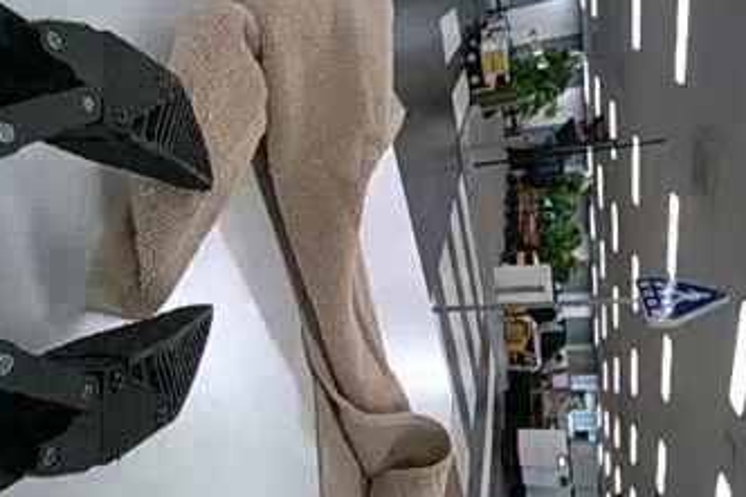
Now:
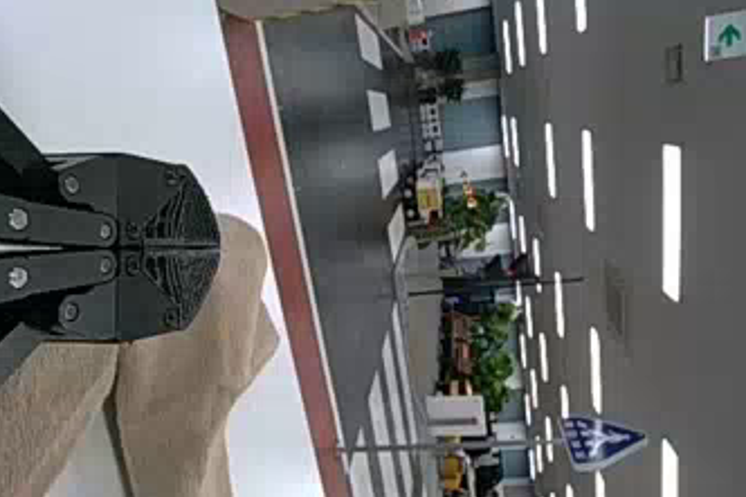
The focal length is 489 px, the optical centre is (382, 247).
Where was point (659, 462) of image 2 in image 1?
[735, 322]
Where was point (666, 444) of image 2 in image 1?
[745, 305]
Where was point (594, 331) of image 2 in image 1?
[674, 196]
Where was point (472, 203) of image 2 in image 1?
[543, 63]
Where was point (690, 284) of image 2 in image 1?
out of view
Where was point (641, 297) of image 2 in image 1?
[734, 155]
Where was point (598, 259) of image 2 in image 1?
[686, 117]
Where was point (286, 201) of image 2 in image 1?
hidden
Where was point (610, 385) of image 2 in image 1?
[687, 251]
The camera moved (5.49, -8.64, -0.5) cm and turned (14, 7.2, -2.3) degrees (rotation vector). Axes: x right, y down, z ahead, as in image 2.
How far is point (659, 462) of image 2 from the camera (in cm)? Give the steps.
Match in image 1: (735, 322)
Lens distortion: small
Corrected for the turn = (735, 322) rotated by (-14, -7.2, 2.3) degrees = (664, 454)
Shift in y = 454 − 462 = -8 px, too small to triangulate
Depth ≈ 459.0 cm
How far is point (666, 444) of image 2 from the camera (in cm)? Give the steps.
Match in image 1: (745, 305)
Lens distortion: small
Corrected for the turn = (745, 305) rotated by (-14, -7.2, 2.3) degrees = (671, 436)
Shift in y = 436 − 444 = -8 px, too small to triangulate
Depth ≈ 436.5 cm
